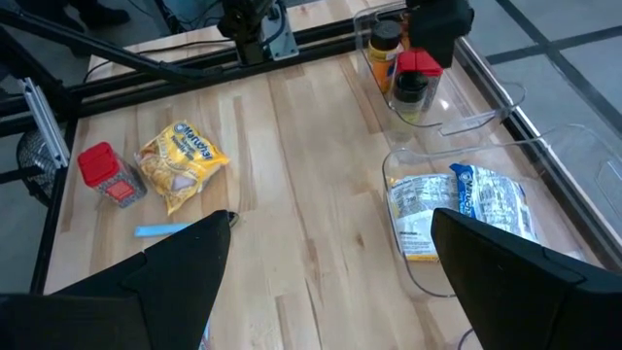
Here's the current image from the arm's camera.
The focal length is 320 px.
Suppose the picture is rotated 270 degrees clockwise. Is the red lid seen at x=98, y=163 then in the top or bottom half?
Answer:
Bottom
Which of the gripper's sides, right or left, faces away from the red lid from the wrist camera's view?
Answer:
Right
